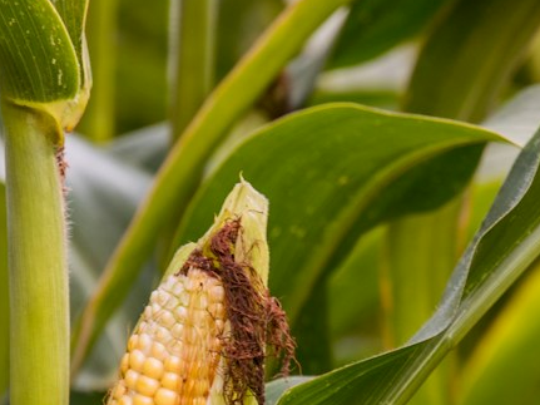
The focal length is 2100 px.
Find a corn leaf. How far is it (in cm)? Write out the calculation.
Pixel: (338, 183)
Edge pixels: (182, 236), (485, 131)
Apparent size = √((485 - 182)² + (236 - 131)²) = 321 px
Actual size ≈ 12.1 cm
Depth = focal length · actual size / apparent size = 2100 · 12.1 / 321 = 79.2 cm
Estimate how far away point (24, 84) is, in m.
0.646
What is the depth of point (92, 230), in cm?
98.5
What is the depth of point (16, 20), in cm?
63.0
